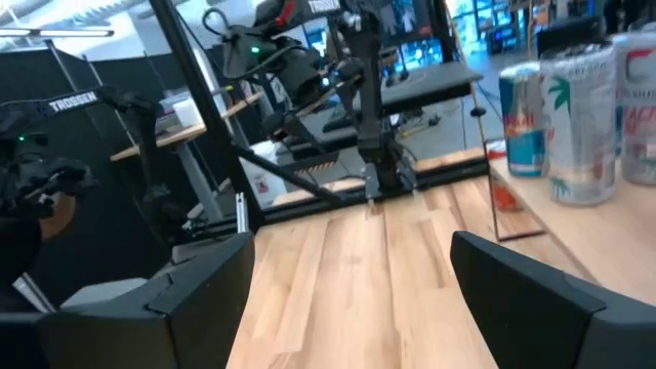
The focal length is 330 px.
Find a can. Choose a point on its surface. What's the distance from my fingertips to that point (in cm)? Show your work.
Where the fingertips would meet: pixel (356, 243), depth ≈ 10.9 cm
Can: pixel (520, 91), depth ≈ 37.5 cm
Forward = object depth − fingertip depth = 37.5 − 10.9 = 26.6 cm
Right of the fingertips ≈ 21.3 cm
Down from the fingertips ≈ -12.7 cm
Straight-line distance = √(forward² + right² + down²) = √(26.6² + 21.3² + (-12.7)²) = 36.4 cm
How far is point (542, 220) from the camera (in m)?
0.34
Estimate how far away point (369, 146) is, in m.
0.75
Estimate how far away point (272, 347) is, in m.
0.50
